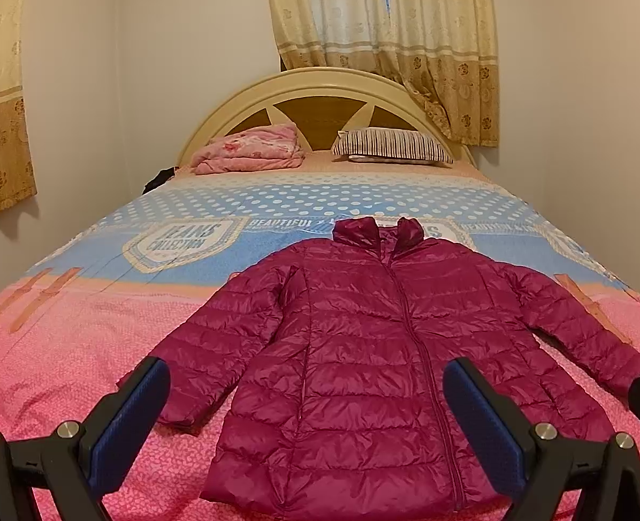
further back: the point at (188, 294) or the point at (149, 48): The point at (149, 48).
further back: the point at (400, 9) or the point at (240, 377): The point at (400, 9).
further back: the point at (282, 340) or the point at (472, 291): The point at (472, 291).
